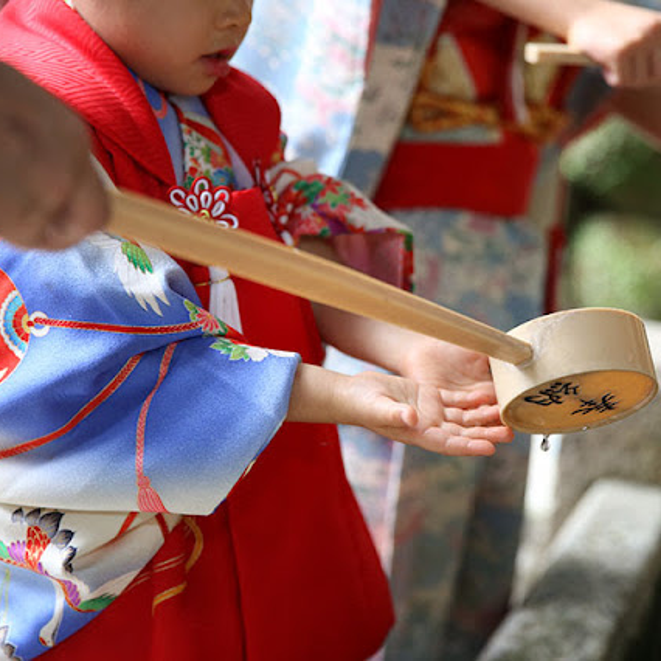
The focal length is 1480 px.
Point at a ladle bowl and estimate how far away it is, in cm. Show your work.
Location: (576, 371)
Opposite edges: (498, 399), (647, 346)
Apparent size = sqrt((647 - 498)^2 + (399 - 346)^2) = 158 px
Physical size ≈ 9.2 cm
Depth = focal length * physical size / apparent size = 1480 * 9.2 / 158 = 86.2 cm
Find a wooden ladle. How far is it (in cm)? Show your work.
Location: (523, 359)
Opposite edges: (114, 210), (654, 396)
Apparent size = sqrt((654 - 114)^2 + (396 - 210)^2) = 571 px
Physical size ≈ 32.7 cm
Depth = focal length * physical size / apparent size = 1480 * 32.7 / 571 = 84.8 cm
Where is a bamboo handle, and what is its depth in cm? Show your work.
Location: (304, 275)
Opposite edges: (112, 207), (531, 356)
Apparent size = sqrt((531 - 112)^2 + (356 - 207)^2) = 445 px
Physical size ≈ 22.3 cm
Depth = focal length * physical size / apparent size = 1480 * 22.3 / 445 = 74.2 cm
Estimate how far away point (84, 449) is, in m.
0.831
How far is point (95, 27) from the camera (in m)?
0.871
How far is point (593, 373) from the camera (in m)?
0.855
